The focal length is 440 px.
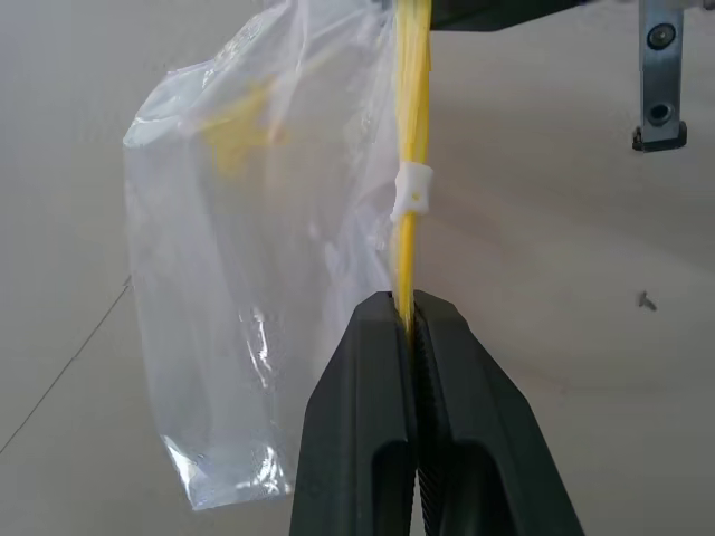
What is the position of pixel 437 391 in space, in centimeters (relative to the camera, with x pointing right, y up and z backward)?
(1.2, -1.8, -6.6)

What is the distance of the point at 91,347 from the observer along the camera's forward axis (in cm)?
22.1

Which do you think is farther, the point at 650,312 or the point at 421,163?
the point at 650,312

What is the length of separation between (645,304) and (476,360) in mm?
132

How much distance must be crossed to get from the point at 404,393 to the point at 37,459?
222 mm

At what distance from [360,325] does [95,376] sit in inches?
7.62

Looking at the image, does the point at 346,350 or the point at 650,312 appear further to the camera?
the point at 650,312

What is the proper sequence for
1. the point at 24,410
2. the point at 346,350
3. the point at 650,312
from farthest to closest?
1. the point at 24,410
2. the point at 650,312
3. the point at 346,350

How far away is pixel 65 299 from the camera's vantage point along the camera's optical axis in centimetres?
23.6

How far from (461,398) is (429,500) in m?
0.018

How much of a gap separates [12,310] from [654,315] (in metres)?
0.315

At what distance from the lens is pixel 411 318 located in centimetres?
8.3

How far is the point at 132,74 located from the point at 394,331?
311 mm

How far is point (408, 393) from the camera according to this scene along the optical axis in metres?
0.066

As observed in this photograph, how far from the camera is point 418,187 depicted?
0.287 feet

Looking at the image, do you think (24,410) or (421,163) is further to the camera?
(24,410)

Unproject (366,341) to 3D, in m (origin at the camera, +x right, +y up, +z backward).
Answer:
(0.002, -0.012, -0.072)

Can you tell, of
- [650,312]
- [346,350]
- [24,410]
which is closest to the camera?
[346,350]

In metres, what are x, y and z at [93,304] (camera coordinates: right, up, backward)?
(-0.140, -0.018, -0.231)

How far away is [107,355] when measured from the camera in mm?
216

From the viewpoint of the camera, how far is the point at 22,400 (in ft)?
0.718

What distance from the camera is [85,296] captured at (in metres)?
0.234

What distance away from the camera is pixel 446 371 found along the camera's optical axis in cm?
6.8
